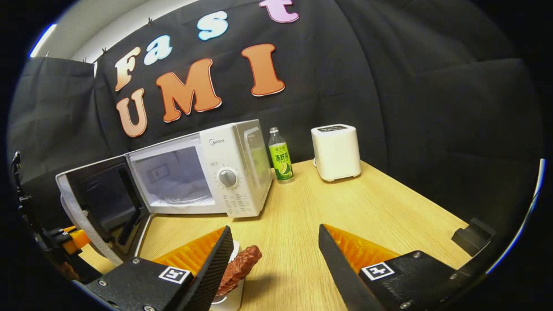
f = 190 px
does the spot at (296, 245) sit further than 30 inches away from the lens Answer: no
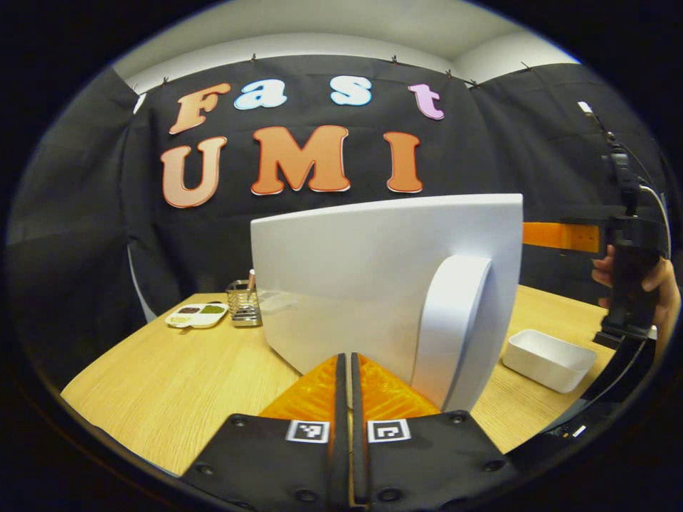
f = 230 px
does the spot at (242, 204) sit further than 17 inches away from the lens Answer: yes
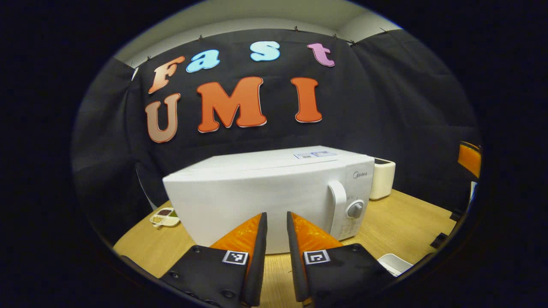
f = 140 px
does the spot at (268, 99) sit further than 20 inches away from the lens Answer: yes
